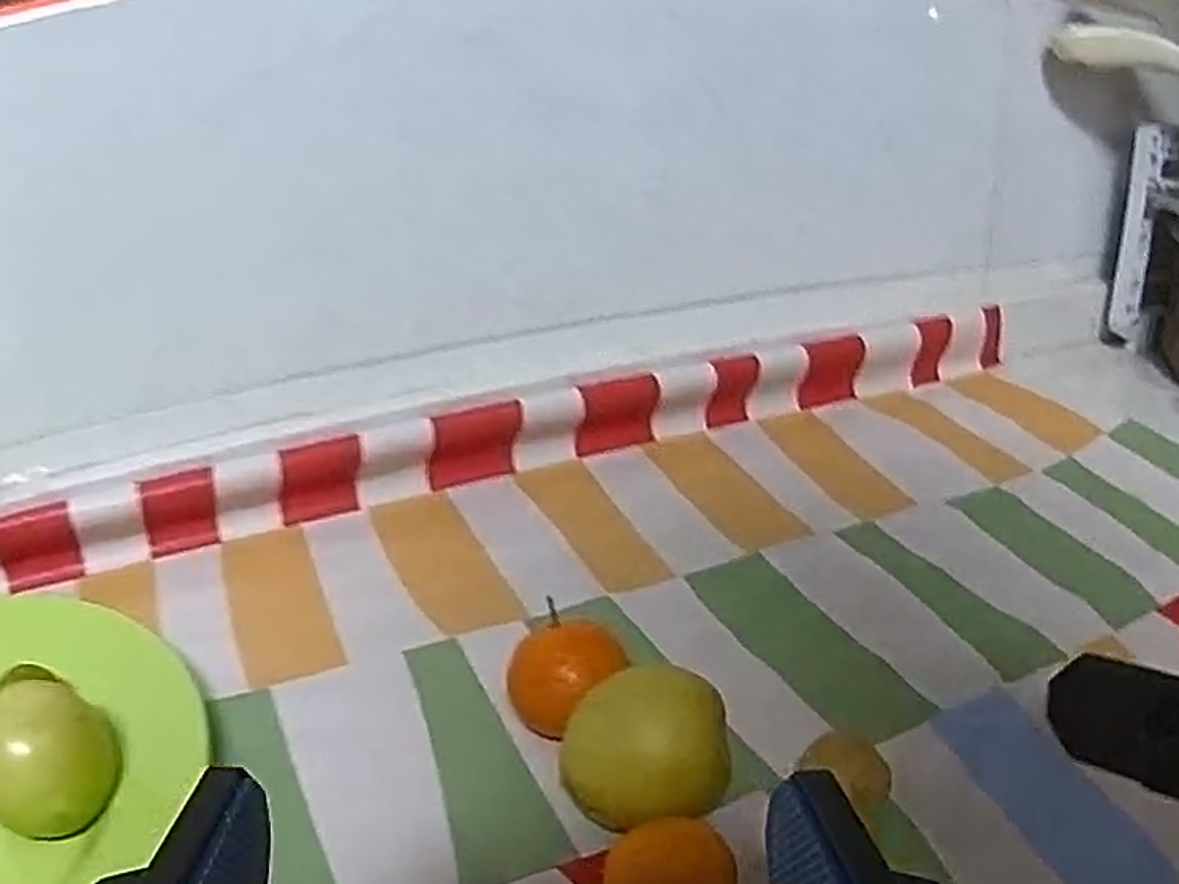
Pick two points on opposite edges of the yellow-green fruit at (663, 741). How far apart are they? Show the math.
Physical size ≈ 4.7 cm
Edge pixels: (559, 760), (726, 730)
Apparent size = √((726 − 559)² + (760 − 730)²) = 170 px
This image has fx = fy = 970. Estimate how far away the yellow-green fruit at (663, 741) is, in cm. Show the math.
Depth = focal length × physical size / apparent size = 970 × 4.7 / 170 = 26.8 cm
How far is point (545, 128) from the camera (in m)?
0.414
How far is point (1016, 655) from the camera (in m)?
0.334
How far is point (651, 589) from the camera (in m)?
0.383
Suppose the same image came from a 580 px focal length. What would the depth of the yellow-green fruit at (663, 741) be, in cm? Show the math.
Depth = focal length × physical size / apparent size = 580 × 4.7 / 170 = 16.0 cm
